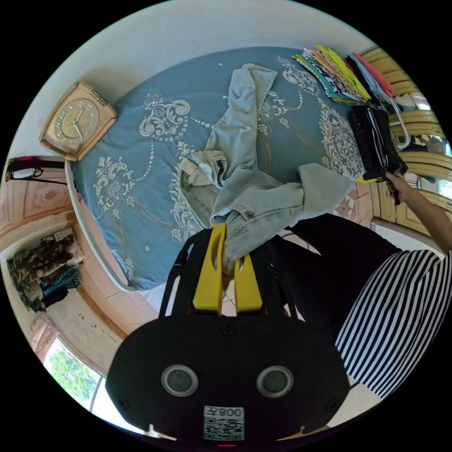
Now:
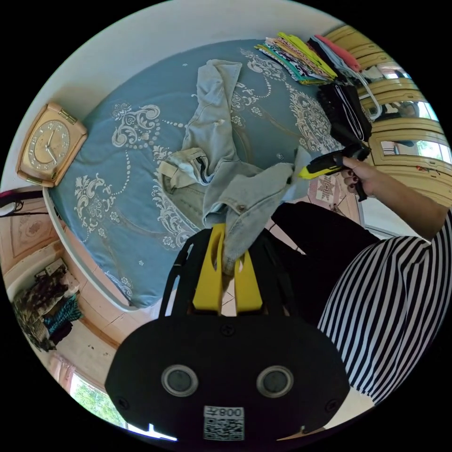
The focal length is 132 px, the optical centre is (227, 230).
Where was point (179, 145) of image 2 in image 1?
[202, 145]
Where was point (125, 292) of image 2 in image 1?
[127, 272]
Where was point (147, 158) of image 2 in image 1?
[170, 152]
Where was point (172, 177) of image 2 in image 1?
[191, 175]
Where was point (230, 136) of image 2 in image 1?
[254, 144]
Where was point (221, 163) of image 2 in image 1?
[238, 169]
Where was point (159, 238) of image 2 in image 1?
[168, 229]
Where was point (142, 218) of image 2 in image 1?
[156, 207]
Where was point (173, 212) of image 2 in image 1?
[185, 208]
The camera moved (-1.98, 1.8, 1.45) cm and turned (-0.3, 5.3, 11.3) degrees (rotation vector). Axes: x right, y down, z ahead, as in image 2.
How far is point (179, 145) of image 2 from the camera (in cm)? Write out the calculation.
Match in image 1: (202, 145)
Lens distortion: too large to triangulate
Depth ≈ 47.3 cm
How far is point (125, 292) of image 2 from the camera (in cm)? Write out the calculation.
Match in image 1: (127, 272)
Lens distortion: too large to triangulate
Depth ≈ 58.3 cm
